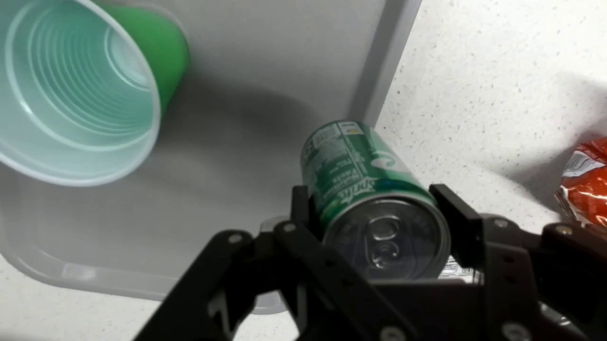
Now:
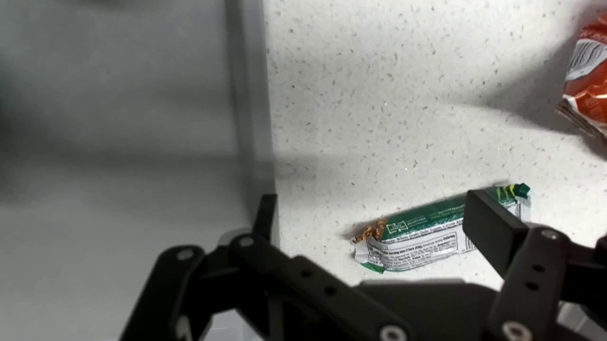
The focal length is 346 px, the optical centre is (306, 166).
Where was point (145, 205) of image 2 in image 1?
[246, 181]
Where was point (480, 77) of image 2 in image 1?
[507, 156]
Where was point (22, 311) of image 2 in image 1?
[110, 237]
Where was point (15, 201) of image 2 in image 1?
[153, 152]
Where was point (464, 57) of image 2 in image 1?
[501, 140]
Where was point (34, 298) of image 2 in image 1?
[125, 229]
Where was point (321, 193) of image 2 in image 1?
hidden
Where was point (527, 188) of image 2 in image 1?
hidden
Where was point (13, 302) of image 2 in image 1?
[108, 228]
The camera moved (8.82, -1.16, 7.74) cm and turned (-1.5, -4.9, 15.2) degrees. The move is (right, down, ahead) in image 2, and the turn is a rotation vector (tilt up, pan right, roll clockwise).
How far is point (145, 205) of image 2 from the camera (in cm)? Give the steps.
In image 1: (246, 181)
Lens distortion: small
Without the rotation = (246, 181) rotated by (1.5, 4.9, -15.2) degrees = (281, 183)
Disparity in x = 281 - 145 = 136 px
Pixels from centre = 281 - 306 = -25 px
Depth = (focal length * move right - pixels from centre * move ahead) / disparity = (346 * 8.82 - (-25) * 7.74) / 136 = (3051.72 - (-193.5)) / 136 = 3245.22 / 136 = 23.9 cm
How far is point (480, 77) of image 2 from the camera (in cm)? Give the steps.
In image 1: (507, 156)
Lens distortion: small
Without the rotation = (507, 156) rotated by (1.5, 4.9, -15.2) degrees = (537, 87)
Disparity in x = 537 - 480 = 57 px
Pixels from centre = 537 - 306 = 231 px
Depth = (focal length * move right - pixels from centre * move ahead) / disparity = (346 * 8.82 - 231 * 7.74) / 57 = (3051.72 - 1787.94) / 57 = 1263.78 / 57 = 22.2 cm
